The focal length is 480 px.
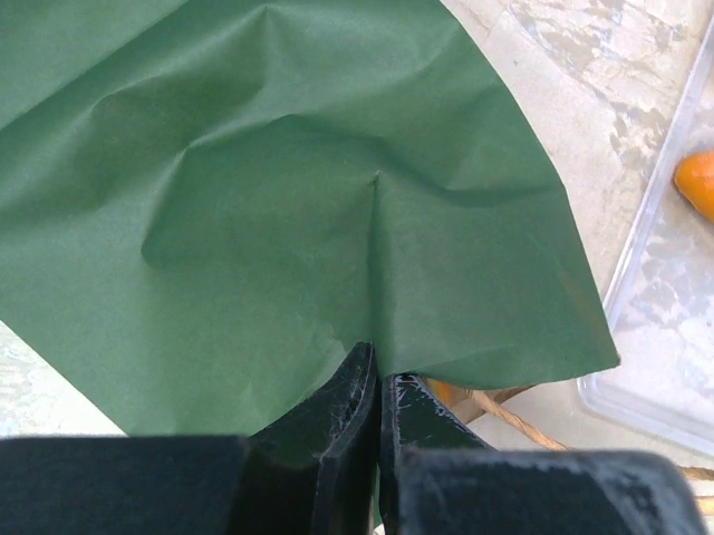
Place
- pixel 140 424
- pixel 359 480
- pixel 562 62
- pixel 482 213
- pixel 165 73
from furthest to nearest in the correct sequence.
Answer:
pixel 562 62 → pixel 140 424 → pixel 165 73 → pixel 482 213 → pixel 359 480

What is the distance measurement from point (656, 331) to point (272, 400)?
0.28m

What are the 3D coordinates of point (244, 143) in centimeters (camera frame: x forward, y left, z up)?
(28.0, 6.2, 7.0)

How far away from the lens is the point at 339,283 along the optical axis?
26.5 centimetres

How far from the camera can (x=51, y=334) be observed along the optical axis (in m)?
0.30

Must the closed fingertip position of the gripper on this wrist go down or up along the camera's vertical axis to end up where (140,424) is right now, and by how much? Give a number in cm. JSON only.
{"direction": "down", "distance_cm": 6.8}

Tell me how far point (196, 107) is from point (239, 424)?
0.18 m

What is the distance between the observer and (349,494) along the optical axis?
78 mm

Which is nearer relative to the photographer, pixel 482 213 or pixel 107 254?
pixel 482 213

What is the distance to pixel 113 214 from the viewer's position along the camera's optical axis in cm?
29.3

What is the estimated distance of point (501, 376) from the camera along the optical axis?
14.4 centimetres

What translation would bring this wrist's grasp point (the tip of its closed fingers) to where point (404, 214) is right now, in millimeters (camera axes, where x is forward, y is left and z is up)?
(25, -9, 44)

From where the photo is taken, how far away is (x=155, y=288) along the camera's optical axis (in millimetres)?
291

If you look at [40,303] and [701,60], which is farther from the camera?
[701,60]

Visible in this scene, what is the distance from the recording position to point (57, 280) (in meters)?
0.30

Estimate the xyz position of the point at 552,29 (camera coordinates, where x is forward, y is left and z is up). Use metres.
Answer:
(0.329, -0.140, 0.170)

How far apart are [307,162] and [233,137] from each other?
0.05 metres

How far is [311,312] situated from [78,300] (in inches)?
5.45

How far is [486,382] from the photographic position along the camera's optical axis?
0.14m

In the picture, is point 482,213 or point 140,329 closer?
point 482,213

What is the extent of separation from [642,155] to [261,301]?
0.955ft

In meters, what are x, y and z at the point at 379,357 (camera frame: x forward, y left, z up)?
(0.139, -0.007, -0.026)

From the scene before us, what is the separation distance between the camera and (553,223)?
17.0 cm

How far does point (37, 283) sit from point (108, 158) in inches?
3.31

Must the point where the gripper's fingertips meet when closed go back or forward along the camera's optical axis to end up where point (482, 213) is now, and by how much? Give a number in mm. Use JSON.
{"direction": "forward", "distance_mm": 25}

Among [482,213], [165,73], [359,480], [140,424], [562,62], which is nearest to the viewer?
[359,480]

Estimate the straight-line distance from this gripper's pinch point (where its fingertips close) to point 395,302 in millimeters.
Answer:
15
